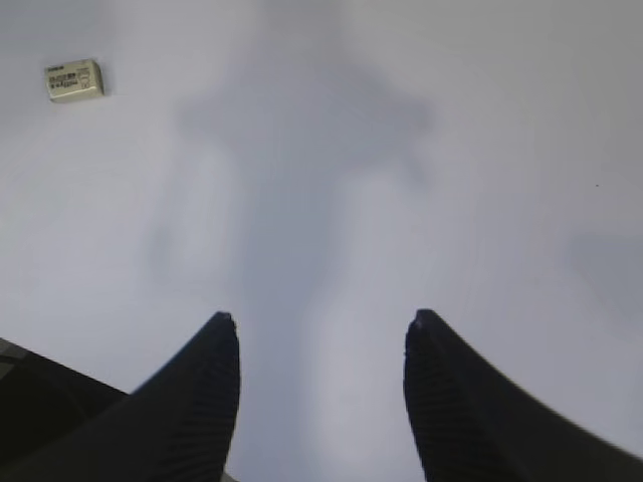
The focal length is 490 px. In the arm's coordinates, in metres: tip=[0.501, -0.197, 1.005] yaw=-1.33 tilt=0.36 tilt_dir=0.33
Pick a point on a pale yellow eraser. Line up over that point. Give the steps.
Pale yellow eraser: pixel (76, 80)
Where the gripper would land: (322, 238)
Error right in the picture ≈ -0.160 m
Error up in the picture ≈ 0.103 m
Picture right, in the arm's axes = (cos(yaw), sin(yaw)) = (cos(-1.33), sin(-1.33)) = (0.238, -0.971)
Picture up, in the arm's axes = (-sin(yaw), cos(yaw)) = (0.971, 0.238)
Move = error right × picture right + error up × picture up = -0.160 × (0.238, -0.971) + 0.103 × (0.971, 0.238) = (0.062, 0.180) m
Goal = tip + move = (0.501, -0.197) + (0.062, 0.180) = (0.563, -0.017) m
Distance to move = √(0.062² + 0.180²) = 0.190 m
Lined up before the move (within 0.02 m)? 0.190 ≥ 0.02, so no
